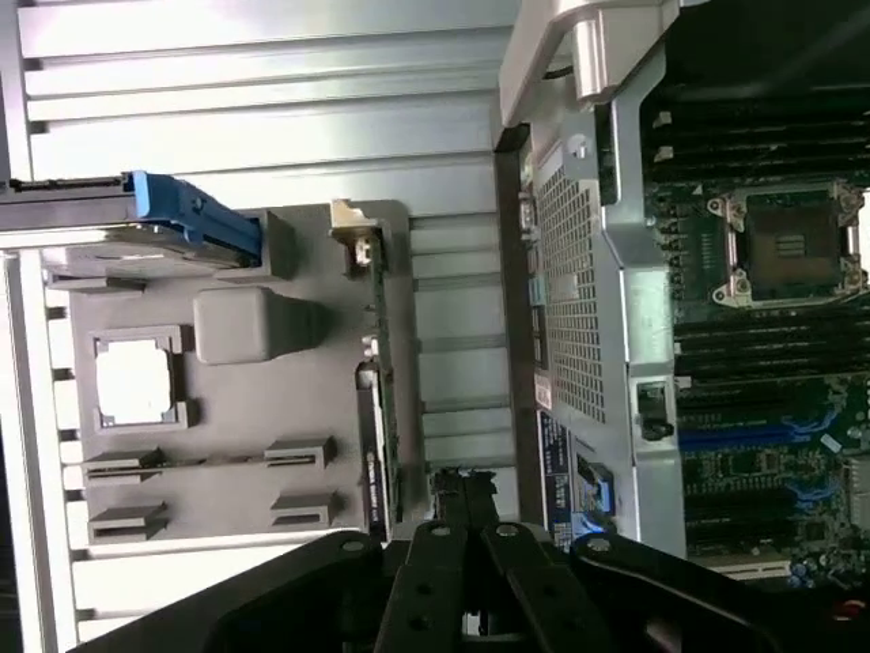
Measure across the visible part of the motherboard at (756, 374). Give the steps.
Physical span ≈ 29.3 cm
Opposite edges: (756, 101), (756, 578)
Apparent span = 578 - 101 = 477 px
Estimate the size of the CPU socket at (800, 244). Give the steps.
Physical span ≈ 8.0 cm
Opposite edges: (726, 249), (856, 241)
Apparent span = √((856 - 726)² + (249 - 241)²) = 130 px
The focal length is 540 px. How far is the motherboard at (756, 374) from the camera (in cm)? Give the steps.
Depth = focal length × physical span / apparent span = 540 × 29.3 / 477 = 33.2 cm
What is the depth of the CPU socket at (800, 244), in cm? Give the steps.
Depth = focal length × physical span / apparent span = 540 × 8.0 / 130 = 33.2 cm
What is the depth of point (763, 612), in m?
0.080
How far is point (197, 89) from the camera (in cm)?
34.3
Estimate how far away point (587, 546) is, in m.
0.102
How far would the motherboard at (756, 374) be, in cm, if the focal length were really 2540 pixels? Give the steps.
Depth = focal length × physical span / apparent span = 2540 × 29.3 / 477 = 156.0 cm
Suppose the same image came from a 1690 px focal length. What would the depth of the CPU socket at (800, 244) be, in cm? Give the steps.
Depth = focal length × physical span / apparent span = 1690 × 8.0 / 130 = 104.0 cm
